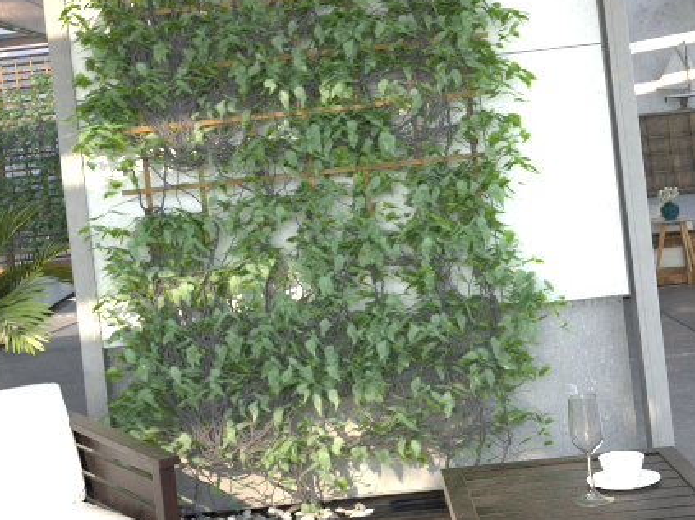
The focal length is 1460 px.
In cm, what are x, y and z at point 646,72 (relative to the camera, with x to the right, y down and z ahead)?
(111, -70, 545)

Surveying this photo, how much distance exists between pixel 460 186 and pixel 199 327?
1.09 meters

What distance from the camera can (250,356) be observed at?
18.3 feet

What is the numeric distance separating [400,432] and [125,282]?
114 centimetres

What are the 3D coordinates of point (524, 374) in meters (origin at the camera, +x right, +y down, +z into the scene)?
(0.65, 0.42, 5.45)

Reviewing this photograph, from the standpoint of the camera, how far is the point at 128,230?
529 cm

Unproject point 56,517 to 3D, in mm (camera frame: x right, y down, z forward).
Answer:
(-871, 768, 4409)

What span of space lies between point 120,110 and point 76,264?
637 mm

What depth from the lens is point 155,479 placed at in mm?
4280

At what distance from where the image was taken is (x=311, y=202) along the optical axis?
17.2 feet

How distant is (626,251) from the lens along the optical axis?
5493 mm

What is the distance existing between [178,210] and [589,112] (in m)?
1.57

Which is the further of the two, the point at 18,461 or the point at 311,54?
the point at 311,54

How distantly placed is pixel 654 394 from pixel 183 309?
1.77m

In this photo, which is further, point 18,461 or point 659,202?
point 659,202

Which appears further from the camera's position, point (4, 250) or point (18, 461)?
point (4, 250)

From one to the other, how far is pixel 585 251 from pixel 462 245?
52cm

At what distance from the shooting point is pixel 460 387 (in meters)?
5.36

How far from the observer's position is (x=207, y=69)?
17.2 feet

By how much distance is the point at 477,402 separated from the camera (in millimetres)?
5490

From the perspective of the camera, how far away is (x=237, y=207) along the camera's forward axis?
5.29 metres
